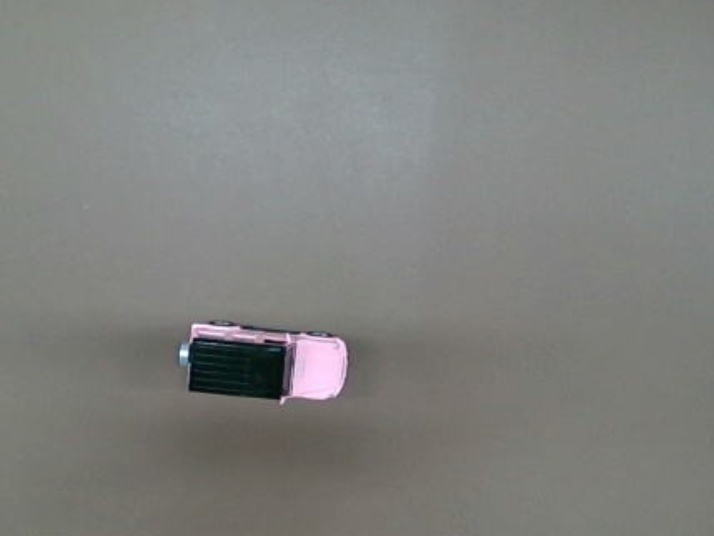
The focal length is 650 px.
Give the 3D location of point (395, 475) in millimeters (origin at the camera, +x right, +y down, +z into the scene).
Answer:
(32, 179, 550)

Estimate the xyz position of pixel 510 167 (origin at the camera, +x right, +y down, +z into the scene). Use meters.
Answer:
(0.121, -0.080, 0.537)

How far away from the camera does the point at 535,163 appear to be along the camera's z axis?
53.9cm

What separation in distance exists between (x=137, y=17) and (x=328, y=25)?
0.148m

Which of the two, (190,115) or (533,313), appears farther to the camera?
(533,313)

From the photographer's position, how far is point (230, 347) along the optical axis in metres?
0.477

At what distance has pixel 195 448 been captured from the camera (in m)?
0.530

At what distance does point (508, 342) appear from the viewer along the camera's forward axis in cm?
55.0

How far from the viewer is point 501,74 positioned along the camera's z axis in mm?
530

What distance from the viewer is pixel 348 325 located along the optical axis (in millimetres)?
535

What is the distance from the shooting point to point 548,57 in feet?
1.746

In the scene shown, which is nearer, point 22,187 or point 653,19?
point 22,187

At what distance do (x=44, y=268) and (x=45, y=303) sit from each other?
29 mm

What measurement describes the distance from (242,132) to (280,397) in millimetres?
210

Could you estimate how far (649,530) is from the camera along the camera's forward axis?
1.896ft

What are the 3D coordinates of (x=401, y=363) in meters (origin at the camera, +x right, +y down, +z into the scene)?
(0.037, 0.081, 0.542)

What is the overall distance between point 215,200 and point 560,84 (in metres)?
0.288

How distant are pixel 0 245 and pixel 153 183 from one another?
13.5 cm

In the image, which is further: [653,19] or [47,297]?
[653,19]

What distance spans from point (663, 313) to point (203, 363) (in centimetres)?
38.2

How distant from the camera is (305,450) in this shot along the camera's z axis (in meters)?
0.540
